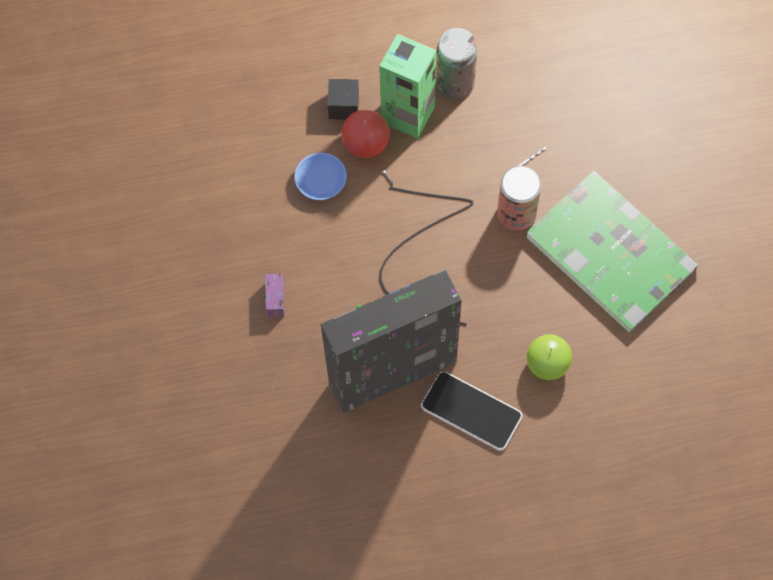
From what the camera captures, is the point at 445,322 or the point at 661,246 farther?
the point at 661,246

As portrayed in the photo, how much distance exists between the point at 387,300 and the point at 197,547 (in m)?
0.511

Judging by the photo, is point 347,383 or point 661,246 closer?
point 347,383

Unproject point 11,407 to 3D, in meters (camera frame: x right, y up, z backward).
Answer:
(-0.605, -0.189, -2.713)

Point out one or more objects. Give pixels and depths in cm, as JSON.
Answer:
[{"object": "cube", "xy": [342, 97], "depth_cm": 285.1}, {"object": "box", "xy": [407, 85], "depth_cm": 271.7}]

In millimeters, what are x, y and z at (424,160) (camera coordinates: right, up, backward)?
(65, 220, -2863)

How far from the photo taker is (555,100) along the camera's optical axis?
2.901m

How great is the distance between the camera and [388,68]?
2700 millimetres

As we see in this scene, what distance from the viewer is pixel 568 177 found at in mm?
2848

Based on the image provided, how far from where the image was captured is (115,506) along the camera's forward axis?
2651 mm

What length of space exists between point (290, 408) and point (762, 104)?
3.180 feet

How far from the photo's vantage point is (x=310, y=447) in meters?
2.682

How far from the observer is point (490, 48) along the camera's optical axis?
2939 mm

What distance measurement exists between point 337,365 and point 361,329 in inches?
2.67

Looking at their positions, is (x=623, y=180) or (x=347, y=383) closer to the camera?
(x=347, y=383)

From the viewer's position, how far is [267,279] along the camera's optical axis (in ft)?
9.026

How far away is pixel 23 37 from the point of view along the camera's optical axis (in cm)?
296.0

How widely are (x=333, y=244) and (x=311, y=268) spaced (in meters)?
0.057
